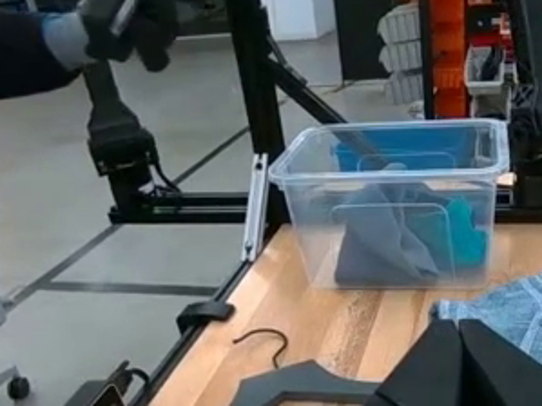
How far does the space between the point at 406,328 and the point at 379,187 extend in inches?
5.89

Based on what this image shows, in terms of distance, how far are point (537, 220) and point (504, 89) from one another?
164.0cm

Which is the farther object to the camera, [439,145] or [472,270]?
[439,145]

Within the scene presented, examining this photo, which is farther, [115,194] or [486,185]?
[115,194]

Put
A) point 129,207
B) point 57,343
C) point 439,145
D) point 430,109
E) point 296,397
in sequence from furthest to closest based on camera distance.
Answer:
point 430,109 → point 57,343 → point 129,207 → point 439,145 → point 296,397

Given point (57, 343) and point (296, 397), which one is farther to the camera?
point (57, 343)

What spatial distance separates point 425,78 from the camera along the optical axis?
2726 mm

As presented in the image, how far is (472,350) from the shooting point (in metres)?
0.08

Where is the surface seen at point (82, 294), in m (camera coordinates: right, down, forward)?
(-0.753, 0.383, 2.597)

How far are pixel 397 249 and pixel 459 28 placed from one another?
223.6 cm

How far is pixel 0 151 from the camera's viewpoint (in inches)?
186.52

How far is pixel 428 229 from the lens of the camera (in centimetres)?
61.3

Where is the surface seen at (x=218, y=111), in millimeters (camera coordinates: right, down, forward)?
(-372, -701, 4771)

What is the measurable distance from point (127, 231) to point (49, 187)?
3.336 feet

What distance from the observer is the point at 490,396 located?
70 millimetres

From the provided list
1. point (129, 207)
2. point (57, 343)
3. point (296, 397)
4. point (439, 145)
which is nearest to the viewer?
point (296, 397)

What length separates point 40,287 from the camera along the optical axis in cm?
271.3

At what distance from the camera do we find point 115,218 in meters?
0.97

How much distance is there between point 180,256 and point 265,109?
2.04 meters

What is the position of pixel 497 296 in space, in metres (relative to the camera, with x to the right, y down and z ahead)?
(0.207, 0.085, 0.504)

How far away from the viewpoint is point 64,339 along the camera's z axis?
2292 millimetres

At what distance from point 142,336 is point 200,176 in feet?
5.10

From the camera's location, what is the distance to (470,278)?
0.64 metres
